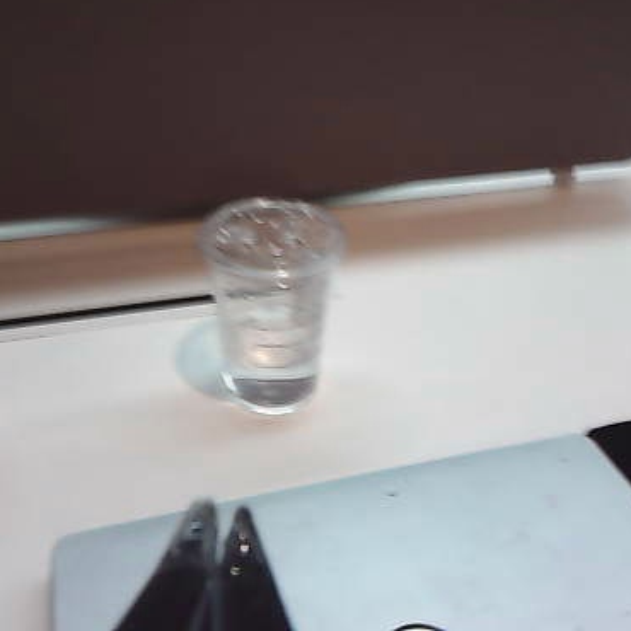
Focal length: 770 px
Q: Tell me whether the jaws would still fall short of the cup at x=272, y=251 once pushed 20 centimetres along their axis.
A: Yep
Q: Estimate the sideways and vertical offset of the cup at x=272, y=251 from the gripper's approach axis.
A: 1.1 centimetres left; 16.8 centimetres down
